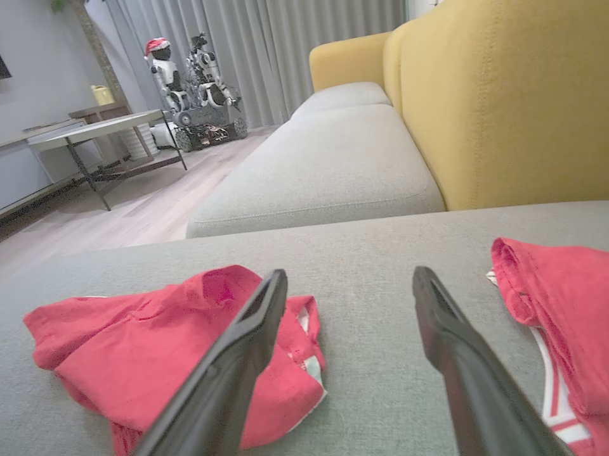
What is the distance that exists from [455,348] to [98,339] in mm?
272

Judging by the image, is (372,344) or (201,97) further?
(201,97)

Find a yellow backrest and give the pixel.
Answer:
(535, 95)

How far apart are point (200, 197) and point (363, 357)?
1.864 m

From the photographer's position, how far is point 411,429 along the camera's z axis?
0.582ft

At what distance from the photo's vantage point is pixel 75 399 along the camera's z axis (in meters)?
0.247

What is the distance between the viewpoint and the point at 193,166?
8.949 ft

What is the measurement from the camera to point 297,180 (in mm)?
709

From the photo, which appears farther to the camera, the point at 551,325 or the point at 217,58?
the point at 217,58

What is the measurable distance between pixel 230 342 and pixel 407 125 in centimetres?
125.6

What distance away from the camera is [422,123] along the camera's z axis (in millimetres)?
833

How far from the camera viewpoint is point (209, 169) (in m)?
2.553

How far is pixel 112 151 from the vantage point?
3369 millimetres

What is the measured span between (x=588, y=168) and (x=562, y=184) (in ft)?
0.141

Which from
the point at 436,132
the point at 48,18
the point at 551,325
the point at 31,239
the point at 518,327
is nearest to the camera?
the point at 551,325

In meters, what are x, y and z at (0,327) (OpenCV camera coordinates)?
(-0.374, 0.122, 0.407)

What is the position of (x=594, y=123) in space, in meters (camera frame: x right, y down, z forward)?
(0.426, -0.159, 0.413)

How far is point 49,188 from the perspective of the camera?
2391 millimetres
